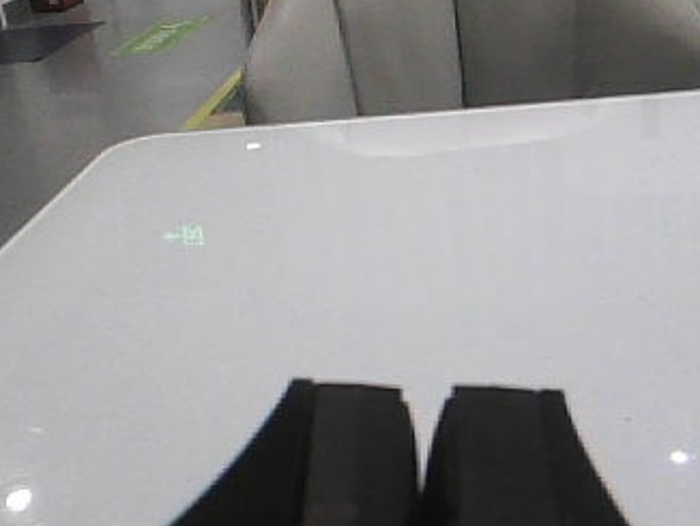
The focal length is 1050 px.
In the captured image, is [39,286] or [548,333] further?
[39,286]

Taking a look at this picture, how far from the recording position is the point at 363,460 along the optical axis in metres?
0.103

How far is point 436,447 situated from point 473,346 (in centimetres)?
42.1

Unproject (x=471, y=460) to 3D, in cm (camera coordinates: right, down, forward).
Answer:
(1.2, 1.9, 10.0)

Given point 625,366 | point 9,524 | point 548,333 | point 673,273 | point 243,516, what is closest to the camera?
point 243,516

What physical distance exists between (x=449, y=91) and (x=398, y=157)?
1.239 feet

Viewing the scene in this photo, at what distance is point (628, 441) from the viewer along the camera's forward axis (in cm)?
43.4

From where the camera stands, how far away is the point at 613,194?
679 millimetres

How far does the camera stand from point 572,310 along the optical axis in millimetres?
544

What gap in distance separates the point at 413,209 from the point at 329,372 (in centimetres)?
20.9

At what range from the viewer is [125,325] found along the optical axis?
603mm

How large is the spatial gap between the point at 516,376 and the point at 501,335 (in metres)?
0.042

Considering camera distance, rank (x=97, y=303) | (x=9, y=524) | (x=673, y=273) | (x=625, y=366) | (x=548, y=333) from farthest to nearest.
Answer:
(x=97, y=303) > (x=673, y=273) > (x=548, y=333) > (x=625, y=366) > (x=9, y=524)

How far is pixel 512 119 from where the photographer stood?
85.2cm

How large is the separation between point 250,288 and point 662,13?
24.06 inches

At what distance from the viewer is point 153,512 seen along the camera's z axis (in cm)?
43.8

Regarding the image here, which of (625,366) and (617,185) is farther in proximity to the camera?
(617,185)

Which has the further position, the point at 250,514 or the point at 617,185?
the point at 617,185

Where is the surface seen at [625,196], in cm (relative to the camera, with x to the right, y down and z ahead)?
(17.9, -4.3, 67.2)

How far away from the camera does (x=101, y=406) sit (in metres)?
0.522

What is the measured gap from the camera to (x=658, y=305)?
0.534 metres

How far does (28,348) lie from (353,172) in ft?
0.933

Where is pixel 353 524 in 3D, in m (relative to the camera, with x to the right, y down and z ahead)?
(0.000, 0.023, 0.093)
